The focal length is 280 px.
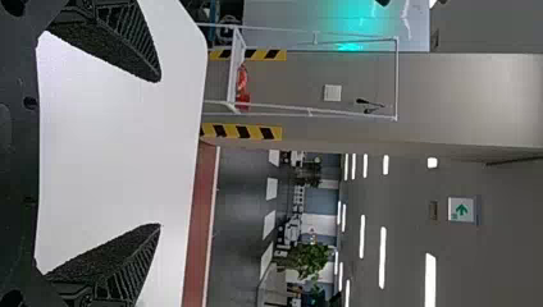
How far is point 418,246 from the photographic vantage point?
13.594 feet

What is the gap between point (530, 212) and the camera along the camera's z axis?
2.079 m

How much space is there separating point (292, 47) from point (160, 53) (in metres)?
1.929

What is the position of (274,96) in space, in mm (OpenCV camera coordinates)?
(24, -434, 2158)

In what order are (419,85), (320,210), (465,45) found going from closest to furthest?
(419,85)
(465,45)
(320,210)

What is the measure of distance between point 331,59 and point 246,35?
71.8 cm

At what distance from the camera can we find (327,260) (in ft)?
31.006

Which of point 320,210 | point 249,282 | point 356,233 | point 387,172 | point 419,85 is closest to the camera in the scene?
point 419,85

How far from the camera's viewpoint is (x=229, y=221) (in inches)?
149.30

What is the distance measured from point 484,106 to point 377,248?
5.426m

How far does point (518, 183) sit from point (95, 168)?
290.8cm

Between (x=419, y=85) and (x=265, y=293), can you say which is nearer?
(x=419, y=85)

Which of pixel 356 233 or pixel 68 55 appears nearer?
pixel 68 55

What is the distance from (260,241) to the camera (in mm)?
6228

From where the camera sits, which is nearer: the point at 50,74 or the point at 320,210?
the point at 50,74

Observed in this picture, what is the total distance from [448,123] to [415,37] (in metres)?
0.712

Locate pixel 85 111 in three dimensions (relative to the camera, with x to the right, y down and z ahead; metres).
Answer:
(-0.200, -0.043, 0.294)

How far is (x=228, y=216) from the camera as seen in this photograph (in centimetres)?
373.5

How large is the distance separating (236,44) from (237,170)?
7.754 ft

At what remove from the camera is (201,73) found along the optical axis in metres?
0.569

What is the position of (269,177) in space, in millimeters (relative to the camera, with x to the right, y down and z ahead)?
(-50, 622, 6960)

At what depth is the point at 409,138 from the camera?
6.448 feet

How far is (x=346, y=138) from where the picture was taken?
2.039 metres
